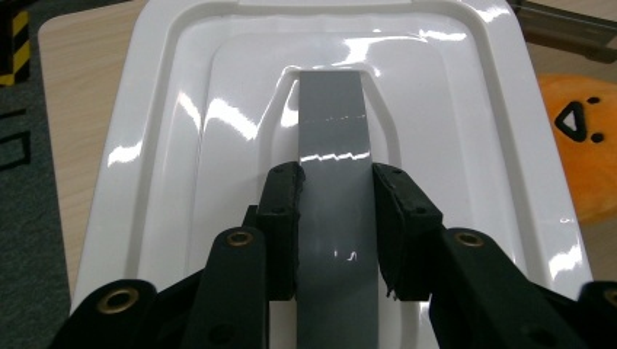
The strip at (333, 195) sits 9.7 centimetres from the camera.
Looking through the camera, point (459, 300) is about 5.8 centimetres away.
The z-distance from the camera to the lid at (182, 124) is 15.4 centimetres.
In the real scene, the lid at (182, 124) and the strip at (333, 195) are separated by 9.5 centimetres, point to point.
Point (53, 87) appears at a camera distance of 32.9 centimetres.
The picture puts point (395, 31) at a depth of 18.2 centimetres.
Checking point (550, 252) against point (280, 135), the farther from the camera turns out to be point (280, 135).
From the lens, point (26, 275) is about 81.7 centimetres away.
